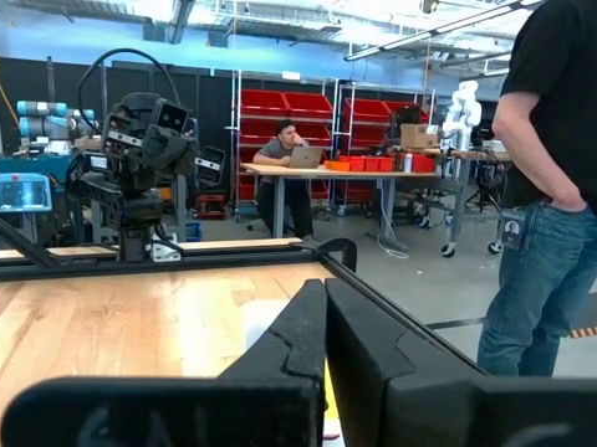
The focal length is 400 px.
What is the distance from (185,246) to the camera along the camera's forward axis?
860 millimetres

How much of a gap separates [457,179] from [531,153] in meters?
2.642

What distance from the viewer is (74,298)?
0.589 meters

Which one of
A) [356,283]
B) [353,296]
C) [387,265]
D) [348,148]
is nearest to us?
[353,296]

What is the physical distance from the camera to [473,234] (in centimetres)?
444.3

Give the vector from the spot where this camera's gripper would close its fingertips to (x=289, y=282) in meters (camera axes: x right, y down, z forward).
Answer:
(-0.023, 0.084, 0.600)

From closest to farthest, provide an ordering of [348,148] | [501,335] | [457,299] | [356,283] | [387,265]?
[356,283]
[501,335]
[457,299]
[387,265]
[348,148]

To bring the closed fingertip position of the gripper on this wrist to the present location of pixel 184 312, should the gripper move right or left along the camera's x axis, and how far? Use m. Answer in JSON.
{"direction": "left", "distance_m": 0.169}

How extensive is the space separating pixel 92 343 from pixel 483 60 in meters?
5.971

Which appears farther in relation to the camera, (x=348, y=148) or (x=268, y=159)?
(x=348, y=148)

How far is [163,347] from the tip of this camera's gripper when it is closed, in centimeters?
42.9

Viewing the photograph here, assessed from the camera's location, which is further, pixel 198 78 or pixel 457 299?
pixel 198 78

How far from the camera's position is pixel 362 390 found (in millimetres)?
72

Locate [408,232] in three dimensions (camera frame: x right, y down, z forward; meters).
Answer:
(1.167, 0.101, 4.357)

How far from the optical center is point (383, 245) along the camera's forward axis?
3910 mm

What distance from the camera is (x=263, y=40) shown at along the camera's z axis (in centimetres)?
510.9

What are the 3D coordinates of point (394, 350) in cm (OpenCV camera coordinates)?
(1.6, 2.1, 6.7)

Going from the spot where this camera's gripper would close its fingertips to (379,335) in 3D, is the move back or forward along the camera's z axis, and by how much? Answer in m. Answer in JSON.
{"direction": "back", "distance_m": 0.037}

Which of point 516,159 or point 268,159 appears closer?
point 516,159

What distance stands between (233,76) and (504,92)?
3.186m

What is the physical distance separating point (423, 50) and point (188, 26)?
3.037 metres

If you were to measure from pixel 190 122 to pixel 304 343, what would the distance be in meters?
0.636

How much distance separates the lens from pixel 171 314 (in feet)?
1.841

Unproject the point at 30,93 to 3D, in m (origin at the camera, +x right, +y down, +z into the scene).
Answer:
(-2.253, -1.093, 3.282)

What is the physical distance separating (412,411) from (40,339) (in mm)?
548

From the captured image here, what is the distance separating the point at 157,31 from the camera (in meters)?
4.765

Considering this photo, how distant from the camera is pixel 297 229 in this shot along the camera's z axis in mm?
3842
